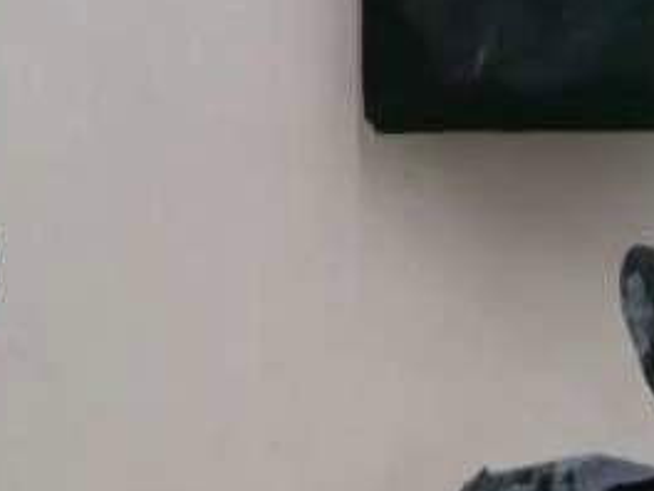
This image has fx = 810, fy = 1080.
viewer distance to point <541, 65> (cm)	56.6
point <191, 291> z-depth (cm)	63.1
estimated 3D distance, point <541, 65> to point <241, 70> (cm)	21.1
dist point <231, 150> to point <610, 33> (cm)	27.1
